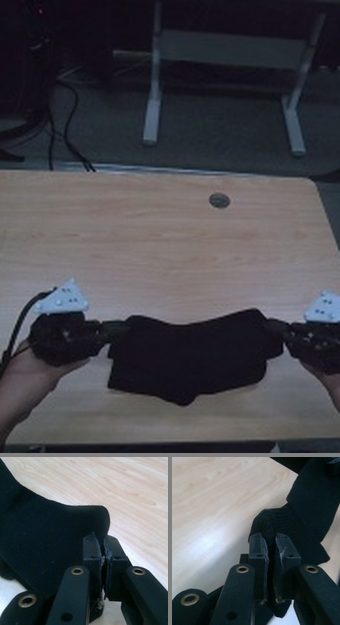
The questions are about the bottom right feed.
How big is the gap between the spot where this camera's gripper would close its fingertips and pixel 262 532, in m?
0.015

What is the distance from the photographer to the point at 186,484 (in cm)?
32.0

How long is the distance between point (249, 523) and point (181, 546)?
132mm

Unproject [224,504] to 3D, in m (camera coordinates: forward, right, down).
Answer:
(0.316, -0.065, -0.075)

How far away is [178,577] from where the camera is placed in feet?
0.665

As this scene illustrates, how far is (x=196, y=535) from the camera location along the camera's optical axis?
0.251 metres

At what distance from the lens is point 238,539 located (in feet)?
0.888

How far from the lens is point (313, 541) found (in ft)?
0.586

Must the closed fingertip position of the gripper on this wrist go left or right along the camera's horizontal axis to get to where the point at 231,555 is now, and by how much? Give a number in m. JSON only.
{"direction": "left", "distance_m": 0.049}

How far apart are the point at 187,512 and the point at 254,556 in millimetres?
238

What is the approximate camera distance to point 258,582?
8.3cm

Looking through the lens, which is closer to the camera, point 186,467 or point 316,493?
point 316,493

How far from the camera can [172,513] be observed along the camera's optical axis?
26.5cm

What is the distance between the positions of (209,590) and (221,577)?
24 millimetres

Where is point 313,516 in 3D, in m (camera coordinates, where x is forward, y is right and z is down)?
(0.201, 0.076, -0.032)

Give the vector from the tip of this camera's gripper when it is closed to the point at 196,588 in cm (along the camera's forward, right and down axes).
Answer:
(8.8, -8.8, 5.6)

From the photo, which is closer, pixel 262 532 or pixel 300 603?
pixel 300 603

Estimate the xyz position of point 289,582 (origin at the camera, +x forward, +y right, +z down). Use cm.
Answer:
(8.1, 1.8, 2.2)

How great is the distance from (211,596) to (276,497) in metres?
0.356

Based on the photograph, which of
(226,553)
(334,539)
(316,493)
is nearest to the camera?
(316,493)

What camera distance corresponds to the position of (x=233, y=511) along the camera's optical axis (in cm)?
31.0

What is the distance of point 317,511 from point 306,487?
0.122 feet

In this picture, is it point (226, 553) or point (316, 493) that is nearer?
point (316, 493)

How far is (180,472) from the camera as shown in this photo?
0.340m

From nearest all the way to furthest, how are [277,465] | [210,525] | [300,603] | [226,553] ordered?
[300,603] → [226,553] → [210,525] → [277,465]

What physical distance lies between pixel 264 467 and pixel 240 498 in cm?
19.6

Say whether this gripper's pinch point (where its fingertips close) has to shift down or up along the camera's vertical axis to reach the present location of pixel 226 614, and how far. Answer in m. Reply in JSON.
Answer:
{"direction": "down", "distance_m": 0.016}
